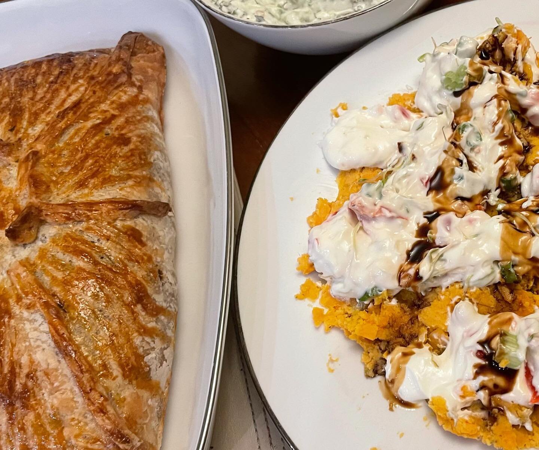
depth reading for the chopped green onion at <508, 351>: 37.2 cm
the point at <531, 31> vs the point at <531, 292> closest: the point at <531, 292>
depth to the point at <265, 335>: 42.3 cm
distance from camera to the point at <319, 201>: 45.7 cm
measured distance the chopped green onion at <508, 351> to the point at <265, 335>: 13.3 cm
